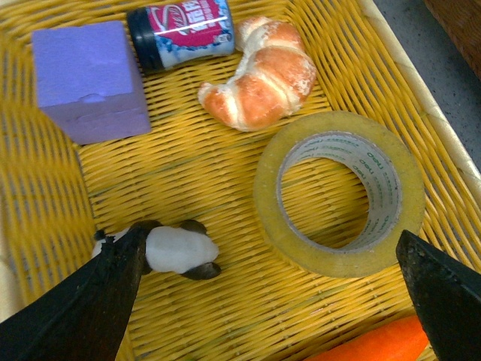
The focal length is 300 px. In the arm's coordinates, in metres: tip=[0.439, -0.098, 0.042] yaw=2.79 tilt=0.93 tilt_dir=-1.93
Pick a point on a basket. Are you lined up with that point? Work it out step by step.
Basket: pixel (267, 310)
Spot straight below the gripper: (249, 279)
Gap right in the image ≈ 0.014 m
Gap up in the image ≈ -0.021 m
Image right, in the arm's axes = (cos(yaw), sin(yaw)) = (cos(2.79), sin(2.79)) = (-0.939, 0.344)
Image up, in the arm's axes = (-sin(yaw), cos(yaw)) = (-0.344, -0.939)
Move = gap right × image right + gap up × image up = 0.014 × (-0.939, 0.344) + (-0.021) × (-0.344, -0.939) = (-0.006, 0.025) m
Goal = tip + move = (0.439, -0.098) + (-0.006, 0.025) = (0.433, -0.073) m
Distance to move = √((-0.006)² + 0.025²) = 0.026 m
Lined up (within 0.02 m)? 0.026 ≥ 0.02, so no
